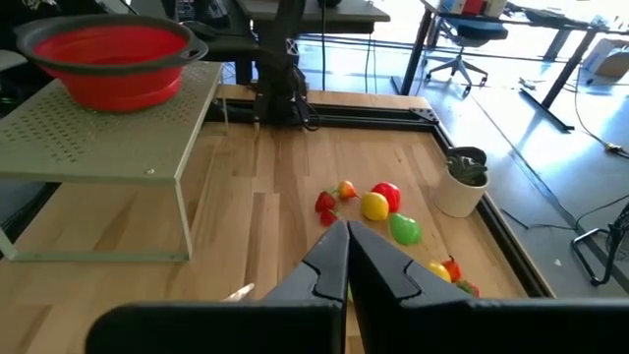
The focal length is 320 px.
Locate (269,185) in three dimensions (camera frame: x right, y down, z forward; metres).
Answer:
(-0.091, 0.015, 0.573)

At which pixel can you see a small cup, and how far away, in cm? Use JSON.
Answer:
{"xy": [459, 186], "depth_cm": 52.4}

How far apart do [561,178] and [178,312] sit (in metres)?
2.670

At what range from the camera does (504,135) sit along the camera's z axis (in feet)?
8.218

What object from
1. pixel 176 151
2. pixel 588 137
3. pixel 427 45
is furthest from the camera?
pixel 427 45

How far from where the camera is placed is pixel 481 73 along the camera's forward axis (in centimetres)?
324.8

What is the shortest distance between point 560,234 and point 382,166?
164.9 centimetres

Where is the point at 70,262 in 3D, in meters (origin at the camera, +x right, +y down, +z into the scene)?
(-0.334, 0.113, 0.418)

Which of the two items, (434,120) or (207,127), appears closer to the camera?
(207,127)

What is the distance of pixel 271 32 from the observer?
0.629m

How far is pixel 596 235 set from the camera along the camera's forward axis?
5.692ft

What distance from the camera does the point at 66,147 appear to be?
0.360 meters

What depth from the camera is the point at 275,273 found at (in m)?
0.441

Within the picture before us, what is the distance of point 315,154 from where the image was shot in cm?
65.6

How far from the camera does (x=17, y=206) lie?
47.6 centimetres

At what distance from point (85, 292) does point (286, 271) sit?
0.252 m

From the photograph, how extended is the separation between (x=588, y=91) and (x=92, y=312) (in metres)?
4.357

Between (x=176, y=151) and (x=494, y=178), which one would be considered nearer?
(x=176, y=151)
